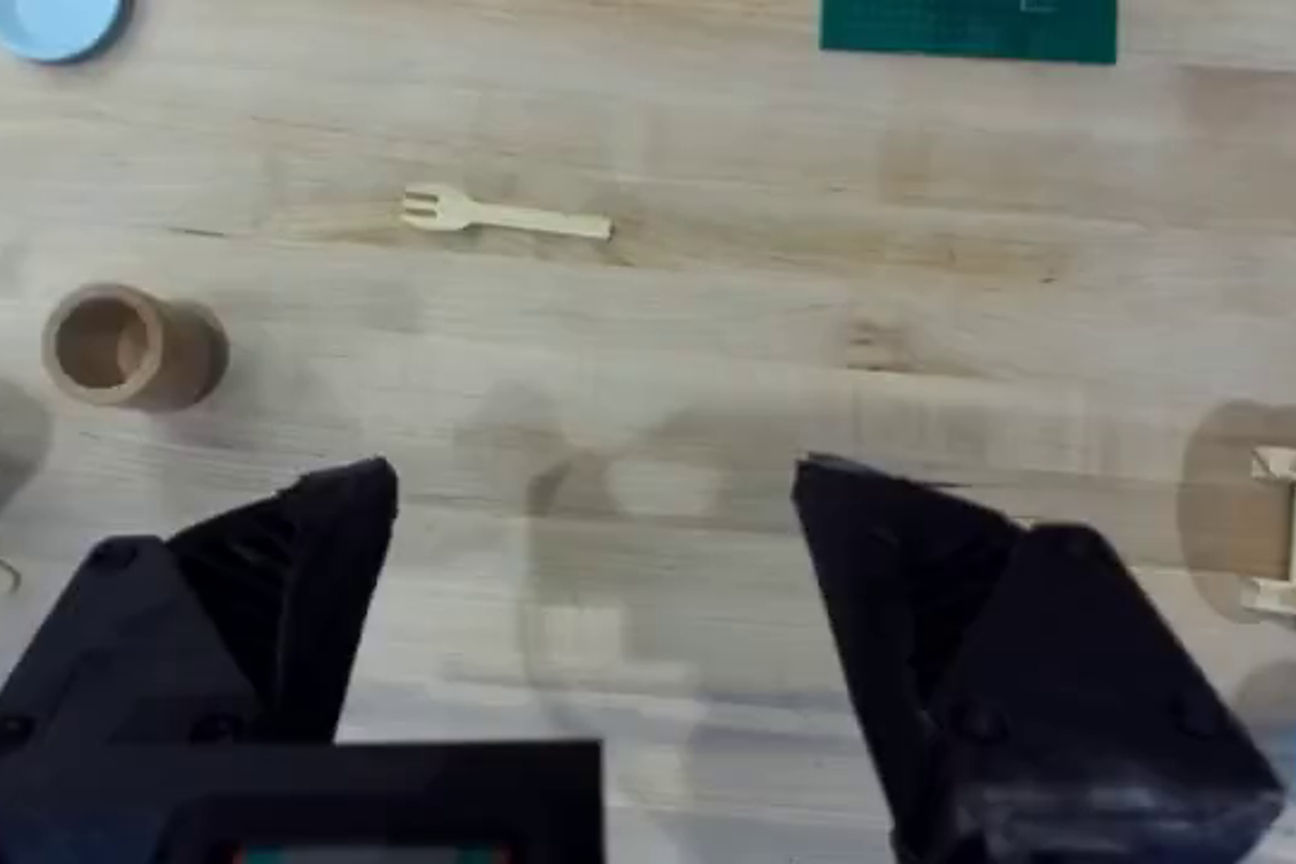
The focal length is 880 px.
The tan cup at (x=133, y=344): how wide?
A) 1.0 centimeters B) 3.1 centimeters C) 1.8 centimeters D) 5.4 centimeters
D) 5.4 centimeters
So how far is the fork at (x=442, y=207) from the tan cup at (x=133, y=344)?
A) 17.2 centimeters B) 35.4 centimeters
A) 17.2 centimeters
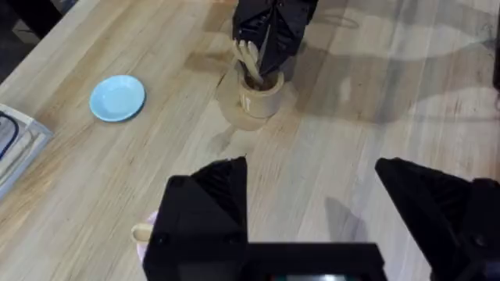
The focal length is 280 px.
The light-blue plate at (x=119, y=94): how wide?
A) 8.0 centimeters B) 4.4 centimeters
A) 8.0 centimeters
So how far is the small tan-brown cylindrical cardboard cup at (x=261, y=101) from the light-blue plate at (x=119, y=94)?
A) 68.6 centimeters B) 21.8 centimeters C) 38.6 centimeters
B) 21.8 centimeters
